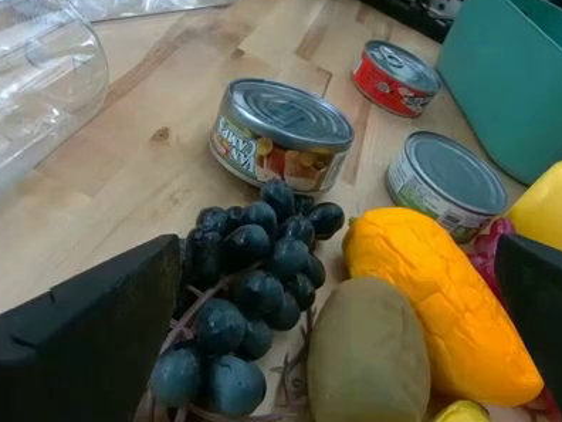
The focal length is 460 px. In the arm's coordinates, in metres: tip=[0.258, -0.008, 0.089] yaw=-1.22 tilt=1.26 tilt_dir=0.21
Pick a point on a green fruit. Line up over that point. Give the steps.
Green fruit: at (368, 345)
Where the gripper would land: (244, 381)
Gap right in the picture: about 0.047 m
Gap up in the picture: about 0.020 m
Picture right, in the arm's axes = (cos(yaw), sin(yaw)) = (cos(-1.22), sin(-1.22)) = (0.344, -0.939)
Picture up, in the arm's axes = (-sin(yaw), cos(yaw)) = (0.939, 0.344)
Move = gap right * picture right + gap up * picture up = 0.047 * (0.344, -0.939) + 0.020 * (0.939, 0.344) = (0.035, -0.037) m
Goal = tip + move = (0.258, -0.008) + (0.035, -0.037) = (0.293, -0.045) m
Distance to move = sqrt(0.035^2 + (-0.037)^2) = 0.051 m
Already lined up (within 0.02 m)? 0.051 >= 0.02, so no
